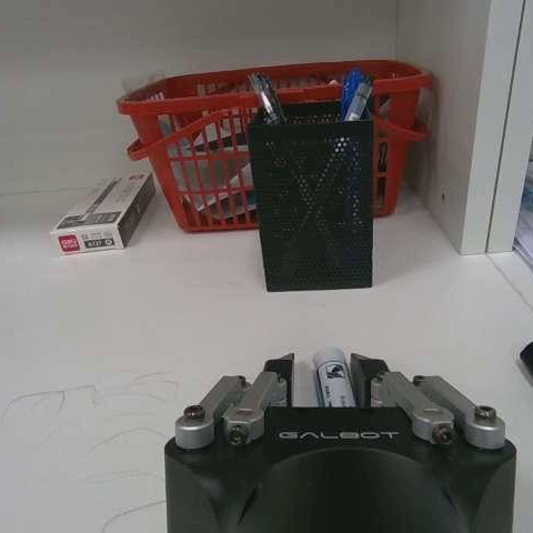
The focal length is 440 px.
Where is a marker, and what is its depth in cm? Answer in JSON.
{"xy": [330, 379], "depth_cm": 20.6}
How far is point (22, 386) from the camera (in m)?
0.24
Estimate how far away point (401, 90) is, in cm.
31.8
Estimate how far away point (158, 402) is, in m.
0.22
